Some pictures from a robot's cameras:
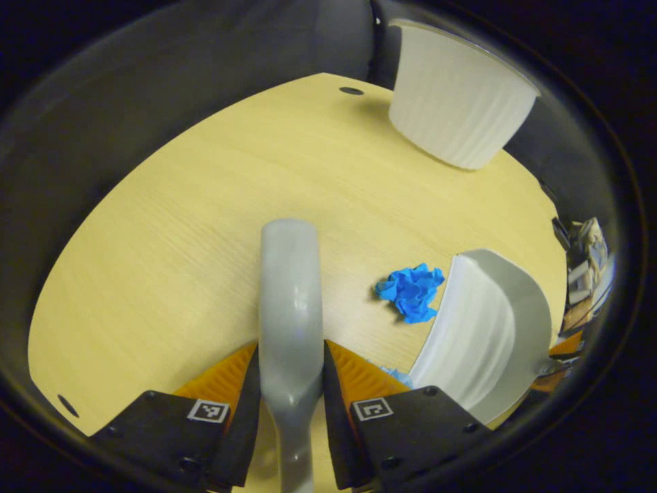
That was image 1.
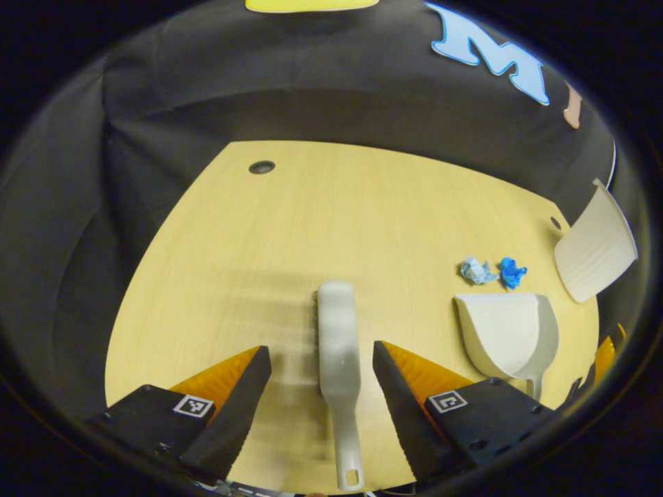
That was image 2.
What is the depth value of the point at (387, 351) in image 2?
roughly 5.1 inches
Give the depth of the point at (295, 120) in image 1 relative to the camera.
roughly 11.2 inches
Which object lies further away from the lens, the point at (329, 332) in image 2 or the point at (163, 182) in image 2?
the point at (163, 182) in image 2
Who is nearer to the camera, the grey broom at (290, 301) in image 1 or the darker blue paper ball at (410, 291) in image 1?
the grey broom
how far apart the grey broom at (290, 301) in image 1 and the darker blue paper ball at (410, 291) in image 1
roughly 4.3 inches
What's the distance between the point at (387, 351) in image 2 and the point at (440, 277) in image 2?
roughly 9.3 inches
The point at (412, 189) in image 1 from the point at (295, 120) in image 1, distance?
roughly 8.1 inches
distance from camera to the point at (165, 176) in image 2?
roughly 21.3 inches
